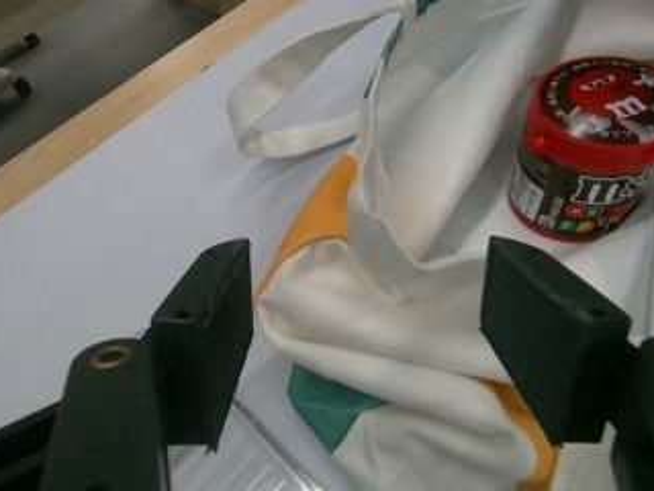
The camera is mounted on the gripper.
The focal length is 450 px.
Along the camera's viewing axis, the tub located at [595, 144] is 0.189 m out.
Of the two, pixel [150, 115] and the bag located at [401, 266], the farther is pixel [150, 115].
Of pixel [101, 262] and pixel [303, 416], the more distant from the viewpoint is pixel [101, 262].
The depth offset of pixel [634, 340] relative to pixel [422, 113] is -0.074 m.
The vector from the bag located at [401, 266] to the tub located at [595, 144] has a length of 0.102 m.
